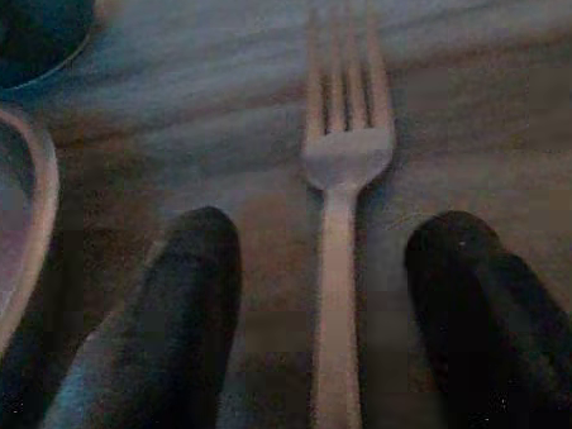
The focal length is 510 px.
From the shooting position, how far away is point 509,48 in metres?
0.133

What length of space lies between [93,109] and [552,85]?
137mm

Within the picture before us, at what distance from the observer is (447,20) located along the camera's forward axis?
145mm

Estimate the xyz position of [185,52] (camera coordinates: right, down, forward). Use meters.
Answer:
(-0.035, -0.056, 0.175)

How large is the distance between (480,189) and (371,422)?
0.054 meters

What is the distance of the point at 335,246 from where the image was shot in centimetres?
10.5

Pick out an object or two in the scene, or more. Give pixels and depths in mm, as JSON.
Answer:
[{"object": "slim steel fork", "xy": [341, 249], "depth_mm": 105}]

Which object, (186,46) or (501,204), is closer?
(501,204)

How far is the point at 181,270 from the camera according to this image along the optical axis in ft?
0.286

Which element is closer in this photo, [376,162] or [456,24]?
[376,162]

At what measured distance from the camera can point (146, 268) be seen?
3.66 inches

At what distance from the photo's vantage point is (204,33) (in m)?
0.178

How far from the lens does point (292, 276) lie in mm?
110

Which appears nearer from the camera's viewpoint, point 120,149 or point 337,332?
point 337,332

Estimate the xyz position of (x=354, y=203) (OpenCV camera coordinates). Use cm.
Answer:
(1.5, -0.3, 11.4)

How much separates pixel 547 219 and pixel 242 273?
64 millimetres

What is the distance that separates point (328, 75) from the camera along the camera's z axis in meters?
0.144

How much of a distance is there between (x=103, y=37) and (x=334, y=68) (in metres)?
0.104
